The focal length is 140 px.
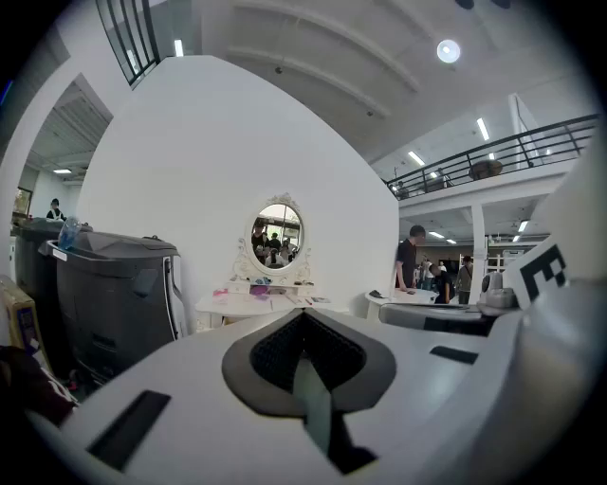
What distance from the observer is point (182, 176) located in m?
0.91

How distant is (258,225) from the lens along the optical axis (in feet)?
3.76

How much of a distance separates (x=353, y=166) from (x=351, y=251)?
3.385ft

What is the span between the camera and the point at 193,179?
0.95 meters

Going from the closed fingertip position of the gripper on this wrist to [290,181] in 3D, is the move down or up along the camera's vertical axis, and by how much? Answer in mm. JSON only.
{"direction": "up", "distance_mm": 598}

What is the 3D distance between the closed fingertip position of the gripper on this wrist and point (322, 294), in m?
1.27

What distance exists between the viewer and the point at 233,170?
3.491ft

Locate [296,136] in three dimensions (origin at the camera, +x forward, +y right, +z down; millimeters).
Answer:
(1290, -65, -1081)

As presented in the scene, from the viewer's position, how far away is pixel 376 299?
125.9 centimetres

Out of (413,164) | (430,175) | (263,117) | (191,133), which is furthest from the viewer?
(413,164)

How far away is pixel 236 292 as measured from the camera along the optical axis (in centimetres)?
93.9

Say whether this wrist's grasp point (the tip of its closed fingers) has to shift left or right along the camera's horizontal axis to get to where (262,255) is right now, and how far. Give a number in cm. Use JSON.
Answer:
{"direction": "left", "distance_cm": 34.0}

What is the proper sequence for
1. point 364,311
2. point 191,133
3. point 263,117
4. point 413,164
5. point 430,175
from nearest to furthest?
point 191,133 < point 263,117 < point 364,311 < point 430,175 < point 413,164

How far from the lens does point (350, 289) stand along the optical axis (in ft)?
4.75

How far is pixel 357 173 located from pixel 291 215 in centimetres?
101.6

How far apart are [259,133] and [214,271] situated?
1.30 m

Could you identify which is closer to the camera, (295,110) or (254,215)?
(254,215)

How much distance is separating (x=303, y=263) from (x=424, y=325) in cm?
117.9

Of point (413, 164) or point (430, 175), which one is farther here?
point (413, 164)

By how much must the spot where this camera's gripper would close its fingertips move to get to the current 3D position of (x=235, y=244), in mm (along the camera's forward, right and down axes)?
(955, -533, -24)

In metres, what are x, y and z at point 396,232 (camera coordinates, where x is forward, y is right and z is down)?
(1.854, 1.361, -0.125)

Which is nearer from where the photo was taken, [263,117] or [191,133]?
[191,133]

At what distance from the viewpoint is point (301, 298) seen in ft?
3.44

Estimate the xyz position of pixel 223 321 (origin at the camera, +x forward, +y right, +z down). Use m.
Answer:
(0.664, -0.432, 0.441)

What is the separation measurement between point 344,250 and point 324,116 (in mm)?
4005

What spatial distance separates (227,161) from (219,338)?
53.53 inches

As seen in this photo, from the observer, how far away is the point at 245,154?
1098mm
